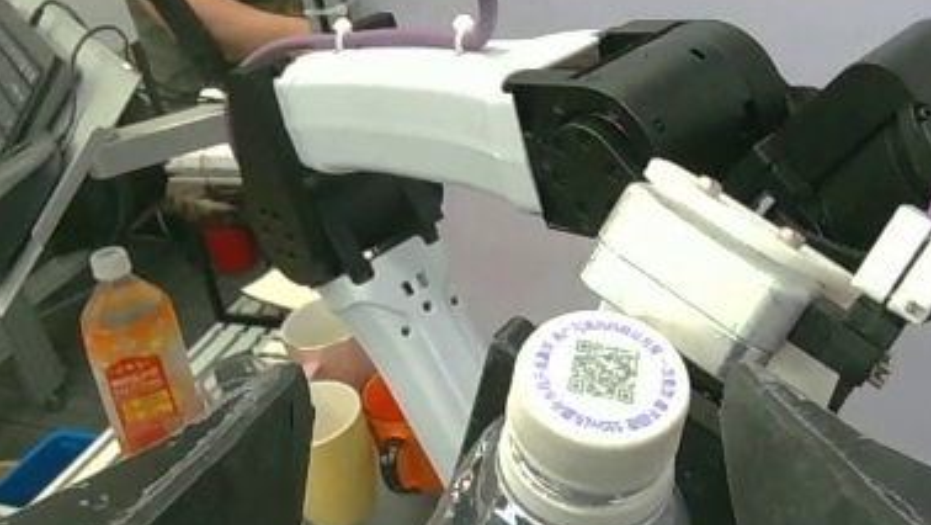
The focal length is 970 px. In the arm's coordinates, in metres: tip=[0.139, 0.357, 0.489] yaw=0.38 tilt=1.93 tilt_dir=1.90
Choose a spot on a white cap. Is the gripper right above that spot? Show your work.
White cap: at (607, 373)
Spot straight below the gripper: (527, 499)
Gap right in the image ≈ 0.015 m
Gap up in the image ≈ 0.008 m
Image right, in the arm's axes = (cos(yaw), sin(yaw)) = (cos(0.38), sin(0.38)) = (0.929, 0.371)
Image up, in the arm's axes = (-sin(yaw), cos(yaw)) = (-0.371, 0.929)
Move = gap right × image right + gap up × image up = 0.015 × (0.929, 0.371) + 0.008 × (-0.371, 0.929) = (0.011, 0.013) m
New position = tip + move = (0.139, 0.357) + (0.011, 0.013) = (0.150, 0.370) m
Length of the move = √(0.011² + 0.013²) = 0.017 m
Lined up (within 0.02 m)? 0.017 < 0.02, so yes
